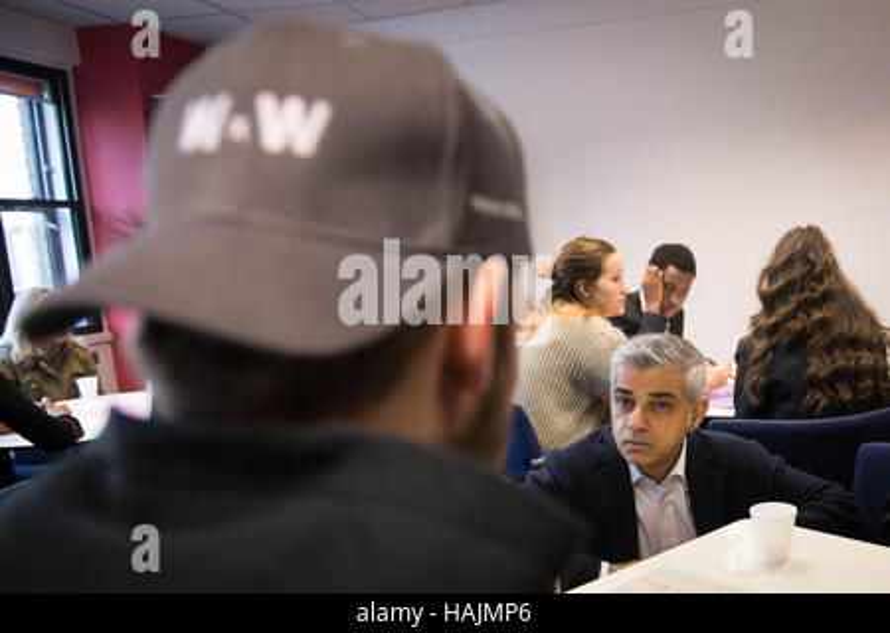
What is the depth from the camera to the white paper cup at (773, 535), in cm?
146.8
